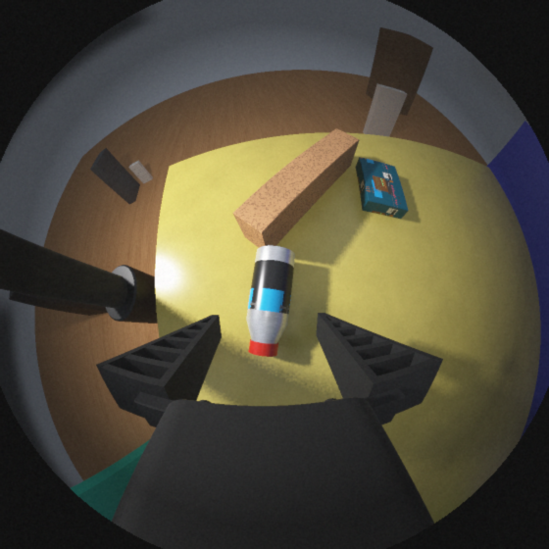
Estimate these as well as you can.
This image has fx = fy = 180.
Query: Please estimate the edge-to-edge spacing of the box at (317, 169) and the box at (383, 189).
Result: 0.9 centimetres
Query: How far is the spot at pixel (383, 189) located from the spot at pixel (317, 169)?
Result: 11.2 centimetres
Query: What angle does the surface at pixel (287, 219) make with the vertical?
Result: 0°
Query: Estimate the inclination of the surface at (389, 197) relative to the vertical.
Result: 90°
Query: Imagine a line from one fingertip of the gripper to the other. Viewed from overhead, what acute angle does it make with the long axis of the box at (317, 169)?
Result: 49°
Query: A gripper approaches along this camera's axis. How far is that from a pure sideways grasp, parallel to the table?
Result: 75°
